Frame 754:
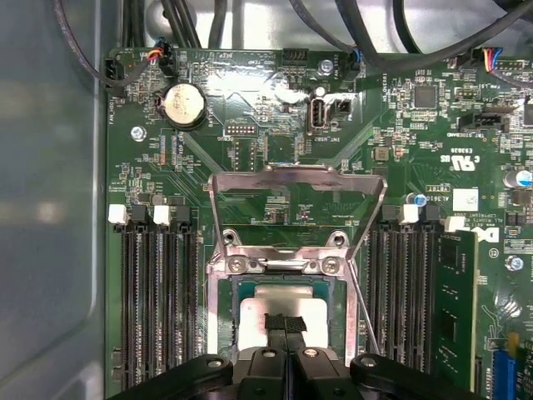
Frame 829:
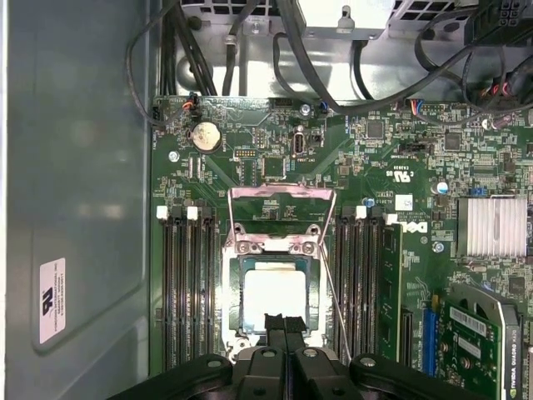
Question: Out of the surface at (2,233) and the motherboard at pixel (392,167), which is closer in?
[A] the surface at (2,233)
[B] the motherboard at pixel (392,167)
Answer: A

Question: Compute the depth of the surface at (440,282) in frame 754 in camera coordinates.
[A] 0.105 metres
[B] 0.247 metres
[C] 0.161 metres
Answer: C

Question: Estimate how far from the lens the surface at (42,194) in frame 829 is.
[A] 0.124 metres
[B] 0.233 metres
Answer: A

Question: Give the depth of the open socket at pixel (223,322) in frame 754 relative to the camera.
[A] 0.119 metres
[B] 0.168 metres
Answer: B

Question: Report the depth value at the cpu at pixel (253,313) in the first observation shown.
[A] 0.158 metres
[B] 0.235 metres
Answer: A

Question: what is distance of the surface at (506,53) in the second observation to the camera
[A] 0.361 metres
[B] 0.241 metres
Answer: B

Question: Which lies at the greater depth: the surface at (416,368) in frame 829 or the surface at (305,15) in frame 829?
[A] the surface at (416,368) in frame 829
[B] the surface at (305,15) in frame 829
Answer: A

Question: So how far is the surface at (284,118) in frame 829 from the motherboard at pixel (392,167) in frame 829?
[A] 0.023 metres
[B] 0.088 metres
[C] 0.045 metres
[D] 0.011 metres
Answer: B

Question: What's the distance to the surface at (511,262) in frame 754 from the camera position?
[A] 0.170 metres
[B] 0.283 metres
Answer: A

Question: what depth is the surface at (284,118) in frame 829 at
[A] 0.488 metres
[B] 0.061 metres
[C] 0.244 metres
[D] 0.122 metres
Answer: C

